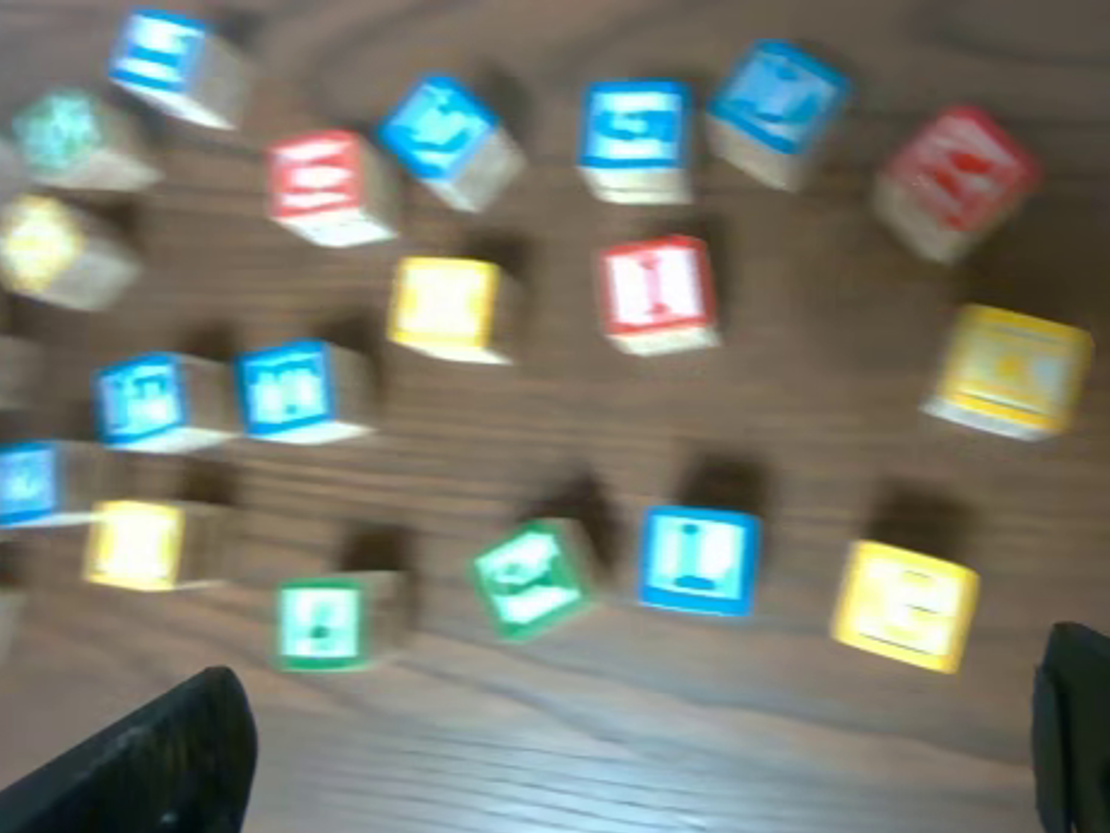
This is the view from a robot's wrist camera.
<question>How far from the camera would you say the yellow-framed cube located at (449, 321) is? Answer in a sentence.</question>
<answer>Along the camera's viewing axis, the yellow-framed cube located at (449, 321) is 0.262 metres out.</answer>
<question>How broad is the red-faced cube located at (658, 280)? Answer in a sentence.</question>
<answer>The width of the red-faced cube located at (658, 280) is 0.034 metres.</answer>
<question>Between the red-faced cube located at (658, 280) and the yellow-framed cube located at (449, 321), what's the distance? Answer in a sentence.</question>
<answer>Going straight from the red-faced cube located at (658, 280) to the yellow-framed cube located at (449, 321) covers 0.072 metres.</answer>
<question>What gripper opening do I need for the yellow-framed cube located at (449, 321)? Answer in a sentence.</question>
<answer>A gripper closing on the yellow-framed cube located at (449, 321) needs an opening of about 0.039 metres.</answer>
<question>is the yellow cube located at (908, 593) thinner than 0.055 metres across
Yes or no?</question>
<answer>Yes</answer>
